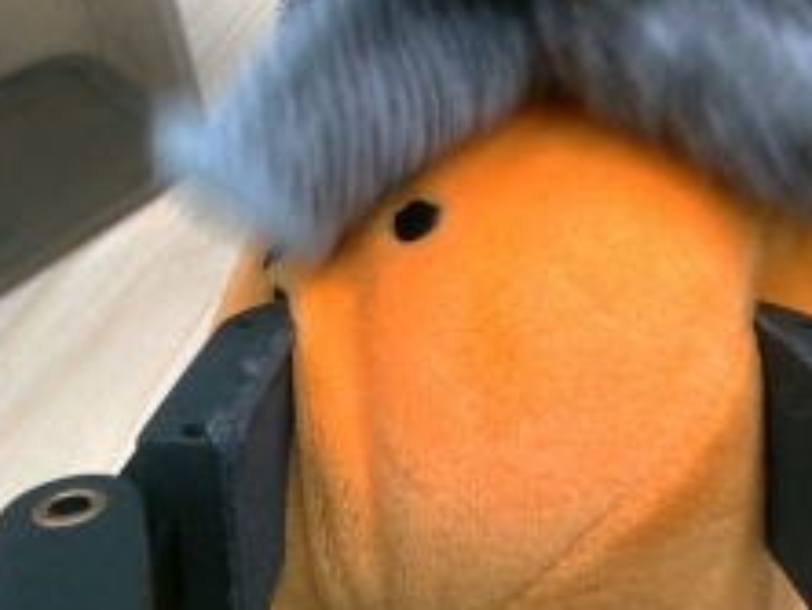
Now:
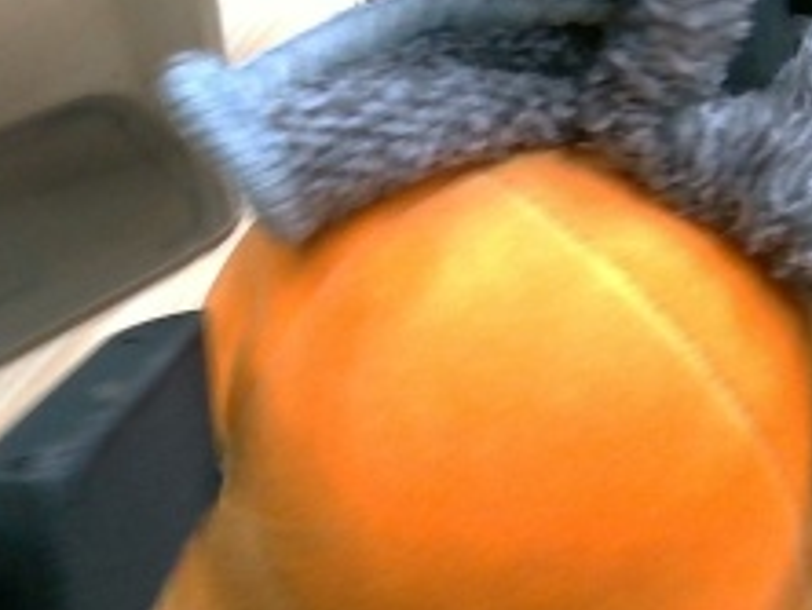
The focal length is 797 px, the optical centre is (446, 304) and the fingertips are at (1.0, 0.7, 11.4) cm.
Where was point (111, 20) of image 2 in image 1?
out of view
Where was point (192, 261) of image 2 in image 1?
[162, 191]
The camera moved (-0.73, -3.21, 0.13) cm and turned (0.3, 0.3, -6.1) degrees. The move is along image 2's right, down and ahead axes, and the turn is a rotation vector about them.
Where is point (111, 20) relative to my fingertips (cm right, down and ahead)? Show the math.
Match in image 1: out of view, so can't triangulate
Estimated depth ~ 19.9 cm
Right of the camera = (x - centre x) * depth / focal length = (111 - 446) * 19.9 / 797 = -8.4 cm
Down from the camera = (y - centre y) * depth / focal length = (20 - 304) * 19.9 / 797 = -7.1 cm
Offset = (right, down, depth) - fingertips = (-8.4, -7.1, 19.9) - (1.0, 0.7, 11.4) = (-9.4, -7.8, 8.5) cm
Would closing now pinch that exact spot? no
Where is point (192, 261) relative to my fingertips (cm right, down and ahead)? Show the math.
Match in image 1: (162, 191)
Lens distortion: small
Without the rotation = (162, 191) rotated by (-0.3, -0.3, 6.1) degrees = (171, 165)
Shift in y = 165 - 261 = -96 px
Pixels from centre = 165 - 304 = -139 px
Depth = (focal length * move down - pixels from centre * move ahead) / shift = (797 * (-3.21) - (-139) * 0.13) / (-96) = (-2558.37 - (-18.07)) / (-96) = -2540.3 / (-96) = 26.5 cm
Right of the camera = (x - centre x) * depth / focal length = (192 - 446) * 26.5 / 797 = -8.4 cm
Down from the camera = (y - centre y) * depth / focal length = (261 - 304) * 26.5 / 797 = -1.4 cm
Offset = (right, down, depth) - fingertips = (-8.4, -1.4, 26.5) - (1.0, 0.7, 11.4) = (-9.4, -2.1, 15.1) cm
Would closing now pinch that exact spot? no
